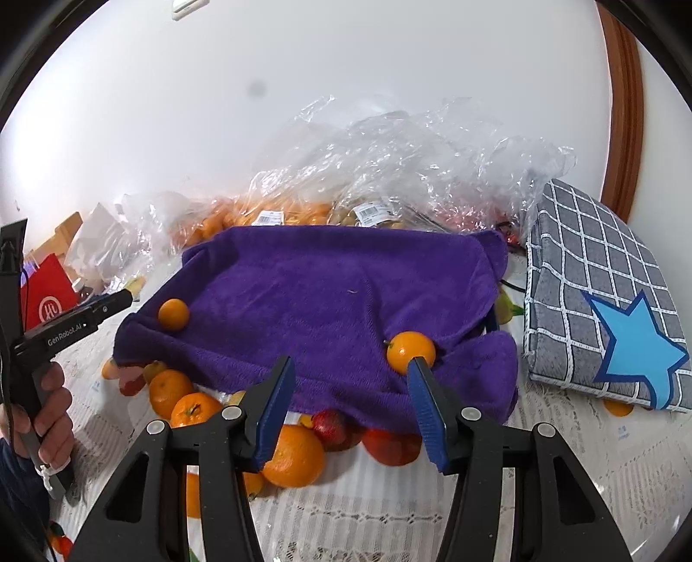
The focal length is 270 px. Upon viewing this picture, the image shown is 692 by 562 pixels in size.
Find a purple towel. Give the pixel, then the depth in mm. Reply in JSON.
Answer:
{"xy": [337, 311], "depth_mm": 244}

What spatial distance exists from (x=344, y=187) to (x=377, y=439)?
341mm

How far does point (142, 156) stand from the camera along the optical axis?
0.43 meters

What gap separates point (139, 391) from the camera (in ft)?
0.59

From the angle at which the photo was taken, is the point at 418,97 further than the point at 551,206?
Yes

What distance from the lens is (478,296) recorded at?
0.21 m

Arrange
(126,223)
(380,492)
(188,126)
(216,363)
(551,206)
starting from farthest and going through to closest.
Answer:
(188,126) → (126,223) → (551,206) → (216,363) → (380,492)

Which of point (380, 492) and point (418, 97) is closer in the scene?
point (380, 492)

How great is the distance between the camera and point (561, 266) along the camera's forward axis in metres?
0.21

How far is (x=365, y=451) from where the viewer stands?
147 mm

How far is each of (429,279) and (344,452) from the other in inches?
7.40

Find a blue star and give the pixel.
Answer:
(606, 316)

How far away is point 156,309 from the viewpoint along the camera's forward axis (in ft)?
0.77

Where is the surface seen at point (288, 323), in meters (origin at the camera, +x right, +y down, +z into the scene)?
(-0.056, 0.027, 0.237)

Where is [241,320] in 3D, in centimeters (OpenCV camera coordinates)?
(-10.6, 2.6, 24.4)

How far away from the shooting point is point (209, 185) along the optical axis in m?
0.47

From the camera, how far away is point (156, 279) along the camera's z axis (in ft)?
1.09

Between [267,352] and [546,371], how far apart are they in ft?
0.72
